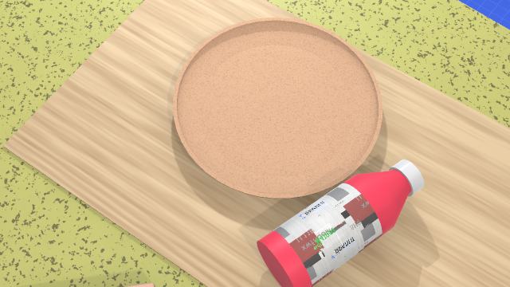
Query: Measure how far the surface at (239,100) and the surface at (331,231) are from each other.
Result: 0.175 metres.
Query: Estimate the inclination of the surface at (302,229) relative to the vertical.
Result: 69°.
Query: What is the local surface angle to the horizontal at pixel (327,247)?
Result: 29°.
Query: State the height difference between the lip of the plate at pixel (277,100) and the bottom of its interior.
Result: 0.012 metres.
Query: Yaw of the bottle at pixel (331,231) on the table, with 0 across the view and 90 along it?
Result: 35°.
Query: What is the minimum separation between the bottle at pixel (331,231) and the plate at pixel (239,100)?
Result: 0.007 metres.
